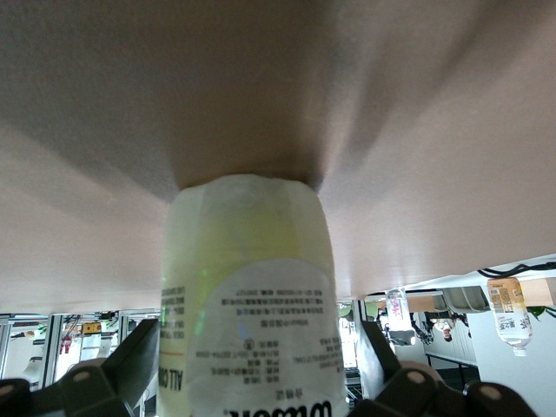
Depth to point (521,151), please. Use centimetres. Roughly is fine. Close to 12 centimetres.
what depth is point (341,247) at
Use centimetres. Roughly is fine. Point (341,247) sits about 29 centimetres away.
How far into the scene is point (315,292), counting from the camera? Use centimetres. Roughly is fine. Somewhere near 12 centimetres.
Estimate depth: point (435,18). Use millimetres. That's 63 millimetres.
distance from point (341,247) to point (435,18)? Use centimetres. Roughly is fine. Roughly 24 centimetres in a straight line.
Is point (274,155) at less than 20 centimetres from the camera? yes
